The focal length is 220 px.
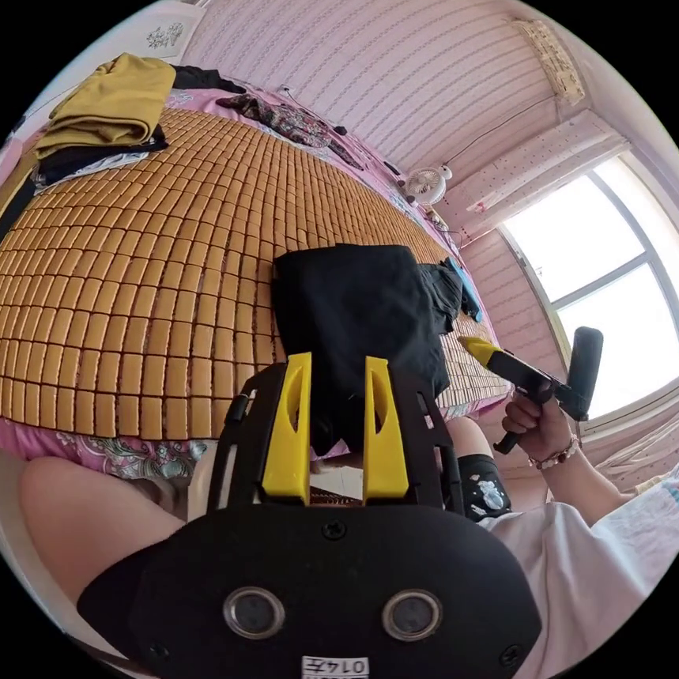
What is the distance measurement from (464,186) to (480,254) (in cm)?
72.6

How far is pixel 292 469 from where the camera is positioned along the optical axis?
63 millimetres

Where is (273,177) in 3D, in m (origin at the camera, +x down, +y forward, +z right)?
(-0.340, 0.385, -0.138)

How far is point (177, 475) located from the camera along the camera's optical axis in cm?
14.9

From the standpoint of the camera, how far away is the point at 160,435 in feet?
0.443

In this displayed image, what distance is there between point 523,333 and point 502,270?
21.18 inches

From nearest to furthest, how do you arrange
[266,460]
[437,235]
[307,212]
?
[266,460]
[307,212]
[437,235]

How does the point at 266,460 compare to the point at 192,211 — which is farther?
the point at 192,211

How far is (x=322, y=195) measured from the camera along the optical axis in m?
0.477

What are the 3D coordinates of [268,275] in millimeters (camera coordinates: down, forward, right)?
(-84, 277, -93)

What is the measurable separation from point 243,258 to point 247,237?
0.043 m

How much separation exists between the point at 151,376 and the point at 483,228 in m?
2.150

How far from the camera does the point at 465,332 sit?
70.5 centimetres

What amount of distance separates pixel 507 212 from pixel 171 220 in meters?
2.087

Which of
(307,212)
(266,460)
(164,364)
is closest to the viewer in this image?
(266,460)

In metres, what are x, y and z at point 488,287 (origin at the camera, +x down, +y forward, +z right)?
(-0.445, 1.552, 1.207)

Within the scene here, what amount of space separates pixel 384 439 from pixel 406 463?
0.012 meters

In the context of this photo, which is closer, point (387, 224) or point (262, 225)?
point (262, 225)

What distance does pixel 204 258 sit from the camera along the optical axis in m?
0.225

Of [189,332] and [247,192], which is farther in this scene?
[247,192]

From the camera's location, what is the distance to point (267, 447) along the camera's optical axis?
0.069 meters

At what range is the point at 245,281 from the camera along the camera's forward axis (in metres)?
0.252

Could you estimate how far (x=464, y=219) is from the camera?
1.632 metres
